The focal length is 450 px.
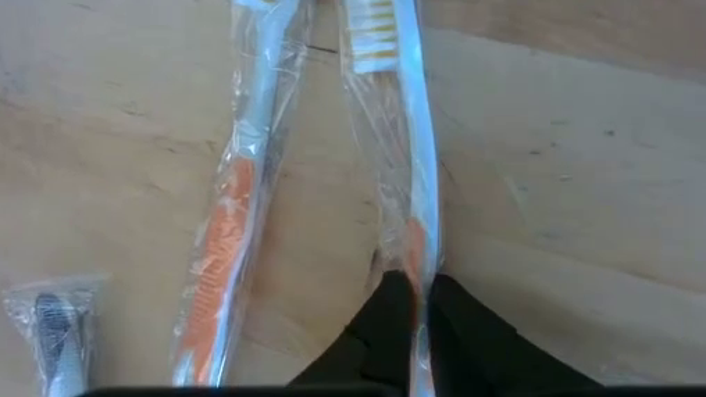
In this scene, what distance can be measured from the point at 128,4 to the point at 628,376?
6.09 inches

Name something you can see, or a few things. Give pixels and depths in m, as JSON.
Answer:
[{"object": "orange-accented toothbrush", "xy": [420, 128], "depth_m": 0.107}]

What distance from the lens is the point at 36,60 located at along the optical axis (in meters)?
0.129

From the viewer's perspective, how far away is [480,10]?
105 millimetres

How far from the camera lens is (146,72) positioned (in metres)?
0.122

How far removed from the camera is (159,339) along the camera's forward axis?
0.119m

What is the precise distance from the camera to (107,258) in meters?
0.123

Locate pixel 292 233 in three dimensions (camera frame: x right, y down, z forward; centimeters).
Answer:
(-1.5, 0.9, 11.3)

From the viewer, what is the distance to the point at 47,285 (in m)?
0.126

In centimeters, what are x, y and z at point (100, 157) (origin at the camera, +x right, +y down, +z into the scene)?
(-6.7, -1.1, 12.4)

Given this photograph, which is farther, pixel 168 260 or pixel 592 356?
pixel 168 260

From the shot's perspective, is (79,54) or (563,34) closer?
(563,34)

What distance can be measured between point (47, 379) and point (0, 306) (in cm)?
2.5

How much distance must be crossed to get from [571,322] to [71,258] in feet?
0.426

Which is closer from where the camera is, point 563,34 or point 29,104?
point 563,34

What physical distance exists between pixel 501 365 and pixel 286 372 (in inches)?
2.60

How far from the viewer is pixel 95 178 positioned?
0.407 feet

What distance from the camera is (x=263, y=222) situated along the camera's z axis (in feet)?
0.375
